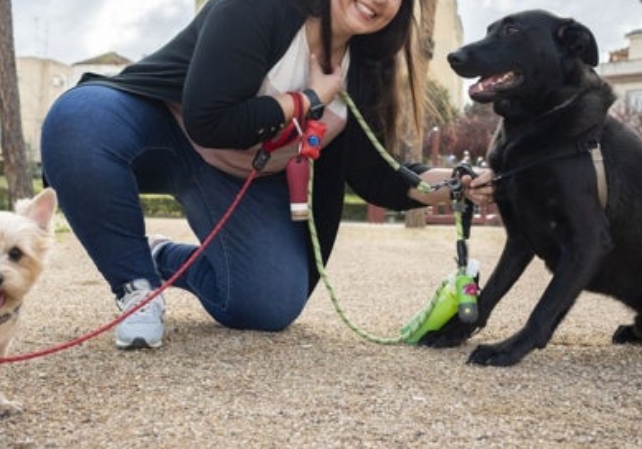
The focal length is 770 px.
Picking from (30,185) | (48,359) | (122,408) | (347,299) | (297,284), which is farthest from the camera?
(30,185)

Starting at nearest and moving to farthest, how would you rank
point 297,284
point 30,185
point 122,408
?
1. point 122,408
2. point 297,284
3. point 30,185

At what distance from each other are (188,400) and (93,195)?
111cm

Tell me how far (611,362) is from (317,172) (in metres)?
1.42

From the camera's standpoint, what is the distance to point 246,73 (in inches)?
113

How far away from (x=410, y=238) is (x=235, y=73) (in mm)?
8679

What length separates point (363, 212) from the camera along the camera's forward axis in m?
18.5

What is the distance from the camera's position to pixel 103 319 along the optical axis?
3.74 metres

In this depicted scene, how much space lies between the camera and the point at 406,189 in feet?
11.5

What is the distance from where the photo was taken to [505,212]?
3220mm

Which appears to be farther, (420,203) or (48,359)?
(420,203)

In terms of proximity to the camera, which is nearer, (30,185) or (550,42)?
(550,42)

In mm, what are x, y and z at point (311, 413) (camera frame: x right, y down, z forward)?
(-31, 539, 2223)

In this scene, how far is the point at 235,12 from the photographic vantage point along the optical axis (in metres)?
2.90

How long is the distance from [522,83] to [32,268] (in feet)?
6.75

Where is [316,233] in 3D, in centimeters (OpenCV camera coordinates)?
(-3, 4, 351)

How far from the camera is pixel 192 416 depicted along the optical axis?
7.04ft

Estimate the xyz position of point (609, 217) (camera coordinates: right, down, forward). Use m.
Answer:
(1.13, -0.03, 3.17)

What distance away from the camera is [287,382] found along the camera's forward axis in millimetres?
2556

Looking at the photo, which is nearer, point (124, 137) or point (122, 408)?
point (122, 408)

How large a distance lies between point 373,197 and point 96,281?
2552mm

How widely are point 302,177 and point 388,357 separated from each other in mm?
796

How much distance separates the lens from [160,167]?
3.43m
